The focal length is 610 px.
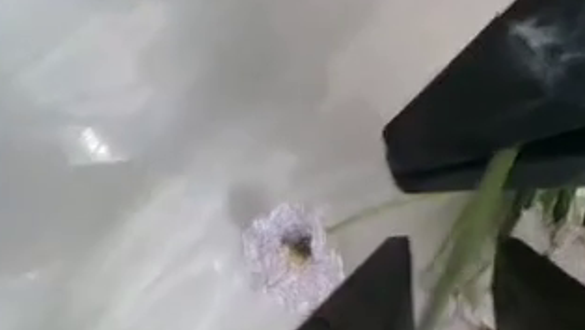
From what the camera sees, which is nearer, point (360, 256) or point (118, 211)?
point (118, 211)

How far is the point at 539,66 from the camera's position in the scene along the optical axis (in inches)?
4.35

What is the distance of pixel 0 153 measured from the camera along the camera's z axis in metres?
0.141

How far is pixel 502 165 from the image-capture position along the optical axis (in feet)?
0.378

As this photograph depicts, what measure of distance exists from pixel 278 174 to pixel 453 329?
0.085 m

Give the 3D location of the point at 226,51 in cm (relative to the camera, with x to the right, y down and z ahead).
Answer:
(-1.7, -3.1, 16.8)

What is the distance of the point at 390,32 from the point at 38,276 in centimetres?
12.5

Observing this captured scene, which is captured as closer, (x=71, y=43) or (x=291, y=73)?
(x=71, y=43)

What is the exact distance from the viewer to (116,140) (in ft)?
0.506

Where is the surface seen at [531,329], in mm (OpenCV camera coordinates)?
(33, 23, 79)

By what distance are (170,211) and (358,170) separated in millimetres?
63

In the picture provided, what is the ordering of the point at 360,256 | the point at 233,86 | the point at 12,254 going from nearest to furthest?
1. the point at 12,254
2. the point at 233,86
3. the point at 360,256

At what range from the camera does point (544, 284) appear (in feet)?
0.259

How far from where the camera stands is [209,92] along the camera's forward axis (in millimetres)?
166

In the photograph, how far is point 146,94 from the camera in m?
0.158

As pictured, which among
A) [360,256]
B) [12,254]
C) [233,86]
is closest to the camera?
[12,254]

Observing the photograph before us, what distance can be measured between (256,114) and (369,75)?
44mm

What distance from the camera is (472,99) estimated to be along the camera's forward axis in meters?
0.116

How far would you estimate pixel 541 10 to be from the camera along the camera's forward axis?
0.363 ft

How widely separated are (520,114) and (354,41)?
0.288 ft

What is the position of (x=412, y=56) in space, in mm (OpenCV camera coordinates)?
(42, -38, 206)

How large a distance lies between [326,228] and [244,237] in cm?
2.9

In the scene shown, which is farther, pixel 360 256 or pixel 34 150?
pixel 360 256
